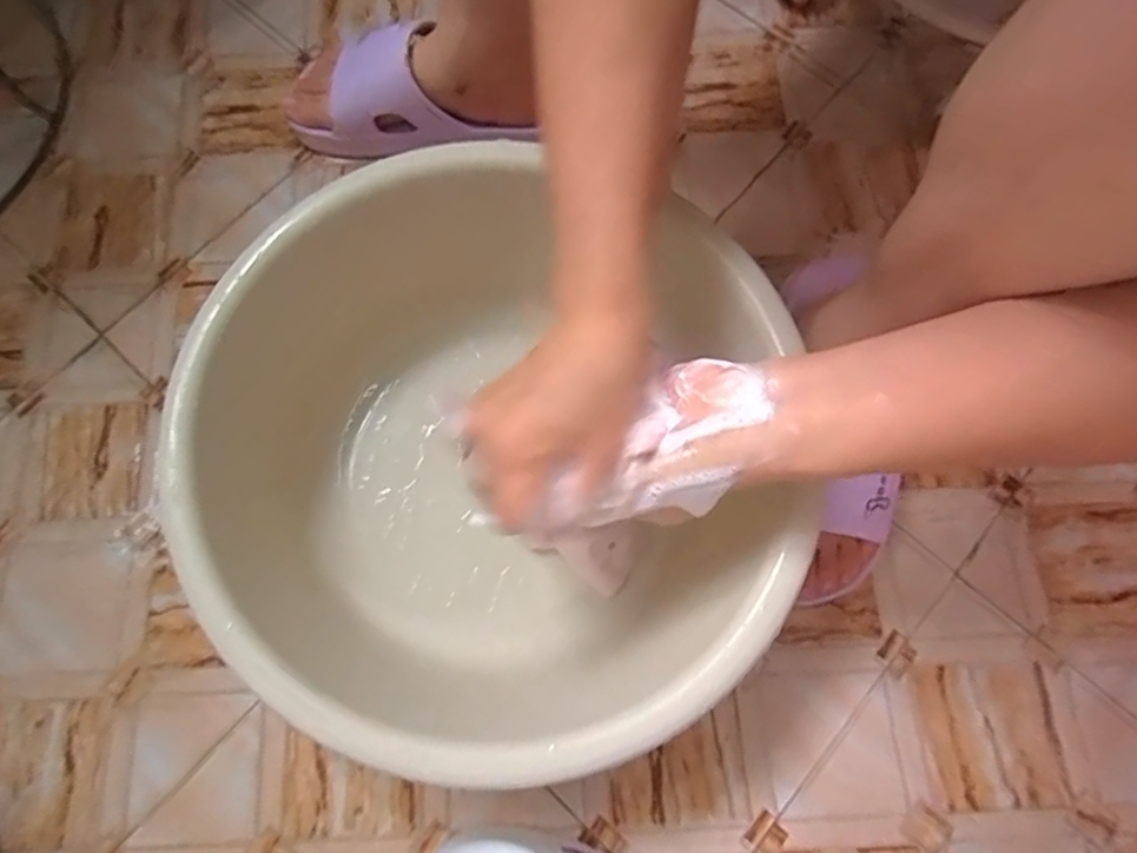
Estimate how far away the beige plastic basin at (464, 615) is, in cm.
43.1
